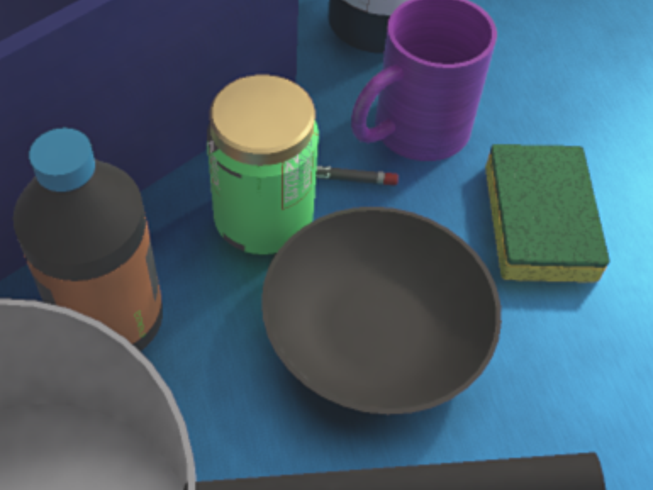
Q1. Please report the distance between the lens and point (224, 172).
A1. 52.3 cm

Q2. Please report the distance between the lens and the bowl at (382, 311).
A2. 56.5 cm

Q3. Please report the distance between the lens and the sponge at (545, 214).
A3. 58.8 cm

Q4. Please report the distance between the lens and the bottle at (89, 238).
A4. 44.2 cm

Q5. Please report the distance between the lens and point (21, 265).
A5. 57.2 cm

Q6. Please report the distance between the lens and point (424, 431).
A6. 52.7 cm

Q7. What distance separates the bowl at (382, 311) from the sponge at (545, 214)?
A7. 12.4 cm

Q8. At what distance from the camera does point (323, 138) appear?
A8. 64.9 cm

